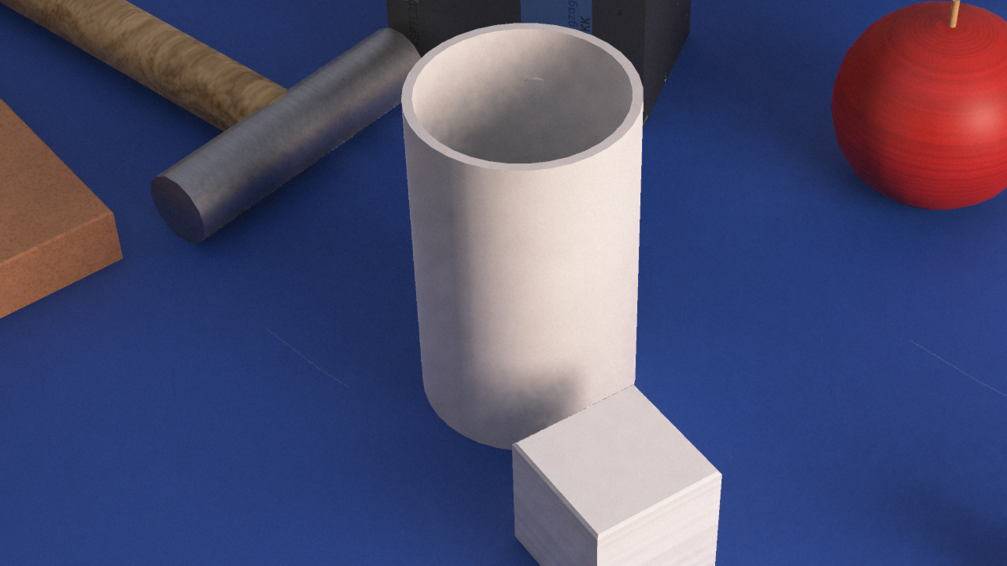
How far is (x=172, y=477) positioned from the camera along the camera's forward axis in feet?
1.942

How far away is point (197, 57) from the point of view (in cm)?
70.6

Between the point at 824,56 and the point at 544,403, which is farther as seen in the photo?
the point at 824,56

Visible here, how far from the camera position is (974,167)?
63.5cm

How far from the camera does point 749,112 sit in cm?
71.5

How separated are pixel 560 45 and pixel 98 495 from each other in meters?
0.194

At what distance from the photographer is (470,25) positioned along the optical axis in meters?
0.703

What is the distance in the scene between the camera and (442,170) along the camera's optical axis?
1.742ft

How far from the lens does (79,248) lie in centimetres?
64.9

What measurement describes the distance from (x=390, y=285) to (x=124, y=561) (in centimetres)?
13.7

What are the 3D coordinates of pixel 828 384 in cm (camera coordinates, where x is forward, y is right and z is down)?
(61.3, 10.2, 3.2)

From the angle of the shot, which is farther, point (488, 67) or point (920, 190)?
point (920, 190)

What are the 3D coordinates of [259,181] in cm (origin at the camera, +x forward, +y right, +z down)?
(66.9, -8.4, -3.5)

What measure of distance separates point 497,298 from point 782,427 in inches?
4.22

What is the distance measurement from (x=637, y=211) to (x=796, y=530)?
10.5cm

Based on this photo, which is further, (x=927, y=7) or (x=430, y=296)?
(x=927, y=7)

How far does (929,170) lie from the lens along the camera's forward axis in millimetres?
637
